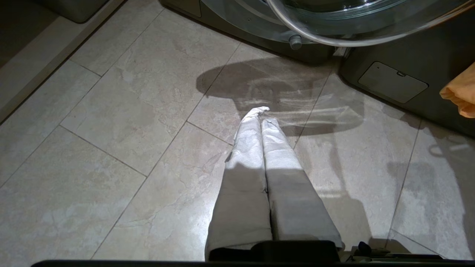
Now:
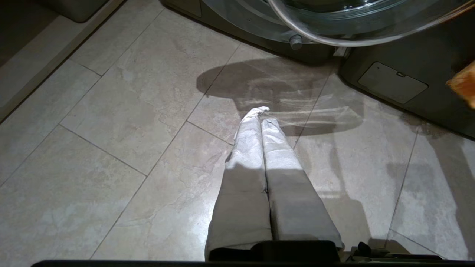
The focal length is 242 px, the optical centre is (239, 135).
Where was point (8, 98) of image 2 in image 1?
[8, 99]
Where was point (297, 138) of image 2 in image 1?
[297, 138]
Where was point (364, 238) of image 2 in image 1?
[364, 237]
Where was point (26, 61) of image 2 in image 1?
[26, 62]
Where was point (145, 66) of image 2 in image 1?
[145, 67]
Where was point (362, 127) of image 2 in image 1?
[362, 127]
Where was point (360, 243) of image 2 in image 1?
[361, 243]
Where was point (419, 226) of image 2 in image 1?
[419, 226]
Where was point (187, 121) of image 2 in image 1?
[187, 122]
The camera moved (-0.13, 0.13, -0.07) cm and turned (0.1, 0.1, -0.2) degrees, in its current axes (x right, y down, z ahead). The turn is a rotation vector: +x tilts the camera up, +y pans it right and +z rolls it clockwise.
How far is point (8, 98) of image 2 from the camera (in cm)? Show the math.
In image 1: (8, 99)
Lens distortion: too large to triangulate
Depth ≈ 74.6 cm
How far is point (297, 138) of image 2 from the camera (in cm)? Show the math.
In image 1: (297, 138)
Lens distortion: small
With the camera's turn undone = (297, 138) rotated by (-0.1, -0.1, 0.2) degrees = (297, 139)
Disparity in y = 139 - 138 = 1 px, too small to triangulate
Depth ≈ 78.0 cm
